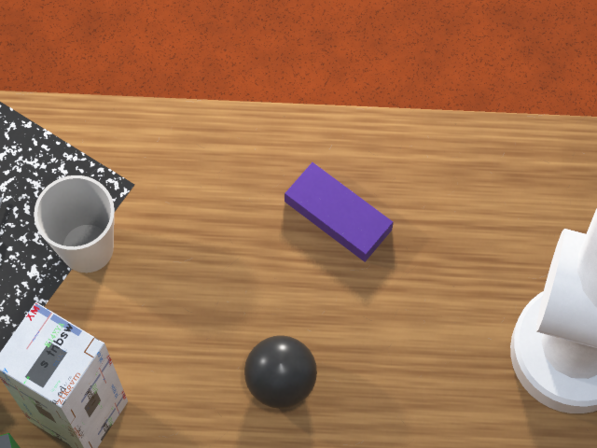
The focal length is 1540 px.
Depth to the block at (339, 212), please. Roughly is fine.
1.5 m.
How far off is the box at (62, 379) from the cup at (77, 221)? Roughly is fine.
0.3 m.
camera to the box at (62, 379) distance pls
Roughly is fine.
1.2 m.
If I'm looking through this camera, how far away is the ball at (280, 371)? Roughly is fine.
1.4 m.
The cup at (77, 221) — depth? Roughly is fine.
1.5 m.
